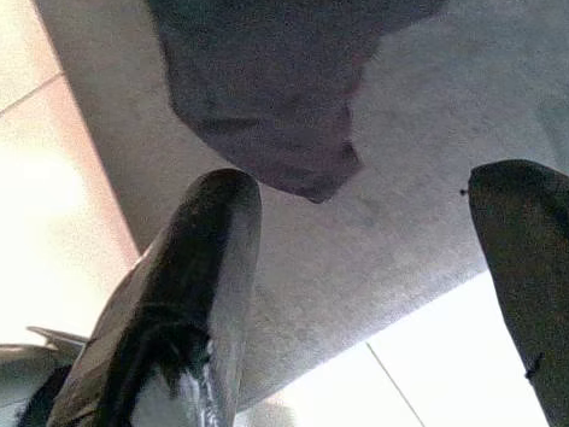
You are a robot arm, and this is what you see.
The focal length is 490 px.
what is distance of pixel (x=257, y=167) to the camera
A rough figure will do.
Close to 32 cm.

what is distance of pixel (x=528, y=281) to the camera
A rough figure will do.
Close to 8 cm.

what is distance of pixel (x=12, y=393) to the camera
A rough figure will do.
Close to 31 cm.

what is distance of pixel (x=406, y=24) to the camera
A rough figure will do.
Close to 32 cm.

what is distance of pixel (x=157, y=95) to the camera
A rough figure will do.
Close to 35 cm.

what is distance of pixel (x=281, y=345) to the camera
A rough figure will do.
Close to 32 cm.

